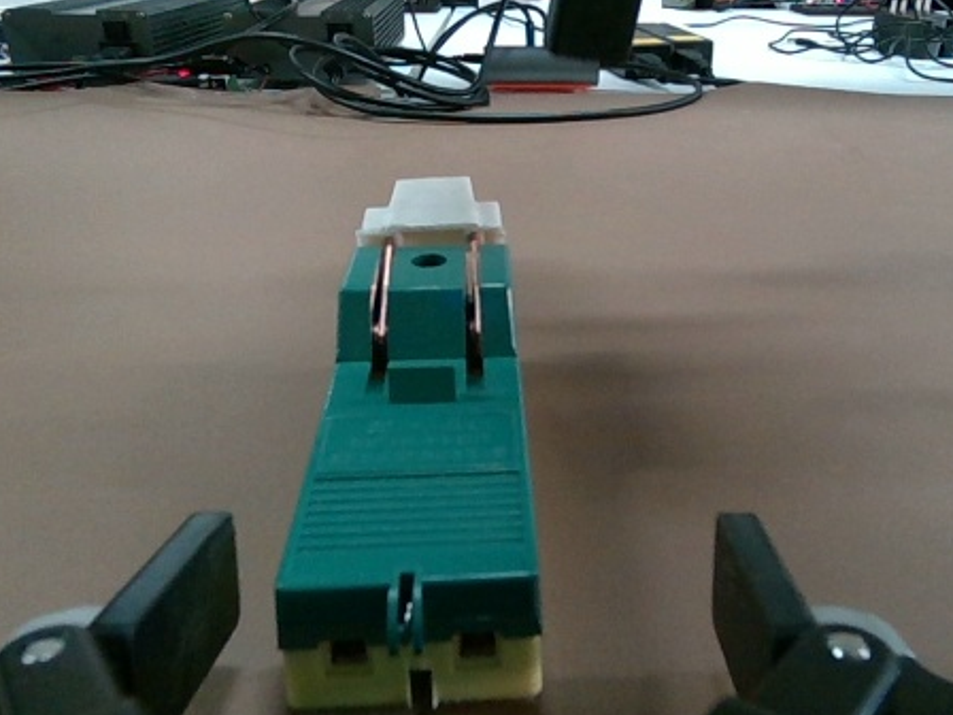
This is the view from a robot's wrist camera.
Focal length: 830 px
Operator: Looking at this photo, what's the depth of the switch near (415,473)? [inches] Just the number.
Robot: 6.2
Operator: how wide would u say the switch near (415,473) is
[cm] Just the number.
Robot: 4.3
